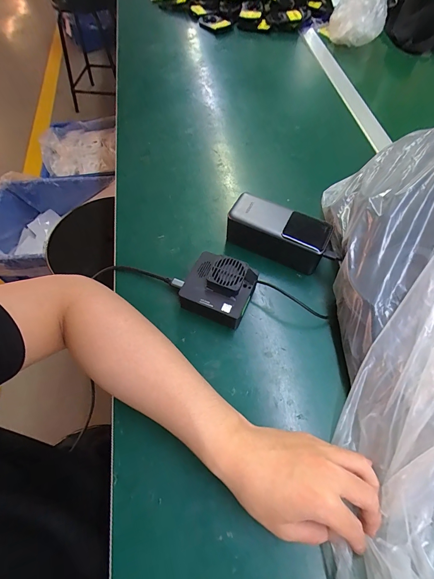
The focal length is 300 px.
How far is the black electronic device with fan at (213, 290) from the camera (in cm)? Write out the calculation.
Edges: (186, 276), (248, 302)
Physical span ≈ 8.2 cm
Span in the image = √((248 - 186)² + (302 - 276)²) = 67 px
Depth = focal length × physical span / span in the image = 300 × 8.2 / 67 = 36.7 cm
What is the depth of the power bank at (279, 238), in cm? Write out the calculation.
Edges: (227, 214), (325, 253)
Physical span ≈ 14.3 cm
Span in the image = √((325 - 227)² + (253 - 214)²) = 105 px
Depth = focal length × physical span / span in the image = 300 × 14.3 / 105 = 40.9 cm
